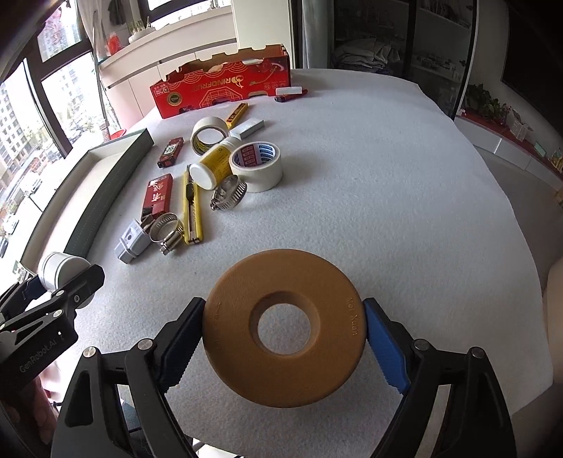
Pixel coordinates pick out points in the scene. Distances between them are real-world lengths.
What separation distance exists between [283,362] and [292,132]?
0.275 meters

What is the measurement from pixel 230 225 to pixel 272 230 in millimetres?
39

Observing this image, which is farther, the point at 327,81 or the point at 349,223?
the point at 327,81

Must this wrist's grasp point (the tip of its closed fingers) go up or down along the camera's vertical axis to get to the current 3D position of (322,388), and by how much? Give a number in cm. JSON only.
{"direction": "down", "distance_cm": 3.0}

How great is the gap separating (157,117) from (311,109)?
1.190 feet

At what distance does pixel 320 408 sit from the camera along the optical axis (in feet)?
0.355

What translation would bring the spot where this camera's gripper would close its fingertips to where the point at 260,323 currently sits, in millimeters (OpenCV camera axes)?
(-18, 22, 15)

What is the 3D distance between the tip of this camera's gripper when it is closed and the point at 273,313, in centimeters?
2.6

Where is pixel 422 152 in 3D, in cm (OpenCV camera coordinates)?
(19.6, -12.5, 24.3)

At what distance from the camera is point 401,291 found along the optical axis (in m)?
0.149

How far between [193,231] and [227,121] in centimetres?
20.9

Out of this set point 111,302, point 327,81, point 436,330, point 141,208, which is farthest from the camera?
point 327,81

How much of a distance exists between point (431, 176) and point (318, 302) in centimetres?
23.0

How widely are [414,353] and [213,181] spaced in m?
0.210

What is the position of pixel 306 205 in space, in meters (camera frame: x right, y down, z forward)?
(0.021, -0.033, 0.199)

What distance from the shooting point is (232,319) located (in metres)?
0.098

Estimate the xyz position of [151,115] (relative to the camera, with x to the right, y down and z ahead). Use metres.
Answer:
(-0.335, -0.316, 0.404)

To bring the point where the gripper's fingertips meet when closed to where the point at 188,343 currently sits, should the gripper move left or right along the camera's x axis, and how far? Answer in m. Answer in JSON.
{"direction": "left", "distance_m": 0.044}

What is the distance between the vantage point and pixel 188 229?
184 mm

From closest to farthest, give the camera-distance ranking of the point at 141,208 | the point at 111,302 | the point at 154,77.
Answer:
1. the point at 111,302
2. the point at 141,208
3. the point at 154,77

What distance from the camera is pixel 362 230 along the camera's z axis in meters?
0.181

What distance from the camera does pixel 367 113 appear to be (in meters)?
0.304

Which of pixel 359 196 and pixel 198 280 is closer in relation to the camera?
pixel 198 280

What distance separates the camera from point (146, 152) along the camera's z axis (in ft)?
0.938

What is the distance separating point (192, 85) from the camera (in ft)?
1.046

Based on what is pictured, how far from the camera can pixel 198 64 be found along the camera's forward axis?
432 millimetres

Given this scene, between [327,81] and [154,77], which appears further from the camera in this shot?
[154,77]
